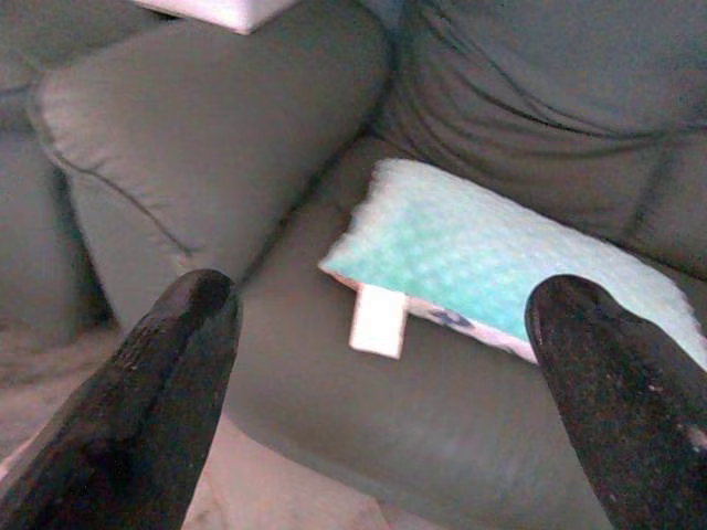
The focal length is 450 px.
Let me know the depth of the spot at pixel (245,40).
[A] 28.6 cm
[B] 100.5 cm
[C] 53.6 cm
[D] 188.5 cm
C
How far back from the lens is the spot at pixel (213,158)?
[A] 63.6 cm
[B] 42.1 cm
B
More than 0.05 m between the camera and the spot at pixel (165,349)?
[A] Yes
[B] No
A
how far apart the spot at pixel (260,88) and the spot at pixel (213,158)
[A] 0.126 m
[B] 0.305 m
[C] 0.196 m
A
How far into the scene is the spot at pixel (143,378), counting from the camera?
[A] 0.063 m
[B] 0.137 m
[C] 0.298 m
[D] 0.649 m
A
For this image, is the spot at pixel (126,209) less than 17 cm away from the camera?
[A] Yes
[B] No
B
